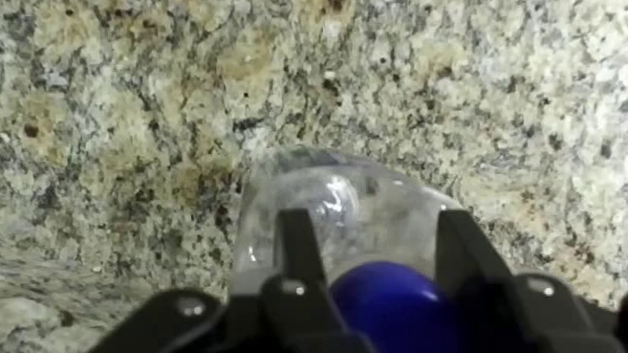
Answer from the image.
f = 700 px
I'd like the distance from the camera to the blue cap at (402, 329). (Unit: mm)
141 millimetres
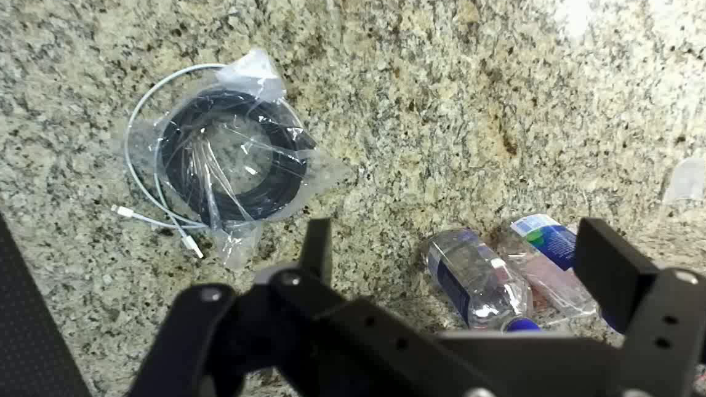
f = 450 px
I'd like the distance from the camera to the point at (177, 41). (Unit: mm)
397 millimetres
